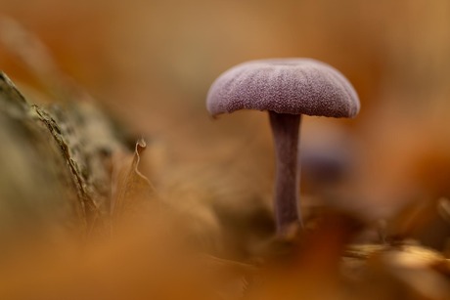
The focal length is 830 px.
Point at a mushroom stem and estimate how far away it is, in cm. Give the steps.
Pixel: (286, 169)
Edges: (285, 113), (286, 233)
Apparent size = √((286 - 285)² + (233 - 113)²) = 120 px
Actual size ≈ 3.3 cm
Distance from the camera = focal length × actual size / apparent size = 830 × 3.3 / 120 = 22.8 cm
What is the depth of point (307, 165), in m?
0.303
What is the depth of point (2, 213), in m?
0.154
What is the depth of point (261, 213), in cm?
24.2
